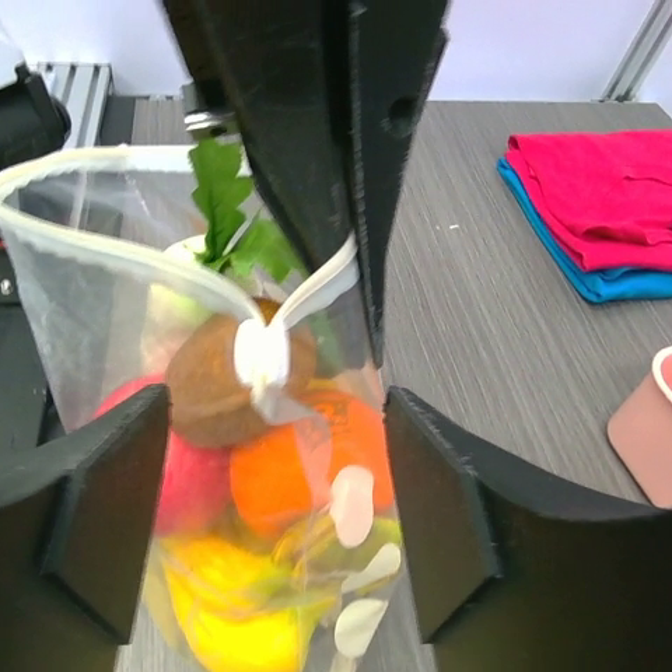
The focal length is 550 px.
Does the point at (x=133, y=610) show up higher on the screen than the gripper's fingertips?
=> no
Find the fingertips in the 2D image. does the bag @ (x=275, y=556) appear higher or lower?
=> lower
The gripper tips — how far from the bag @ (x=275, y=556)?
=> 11.2 cm
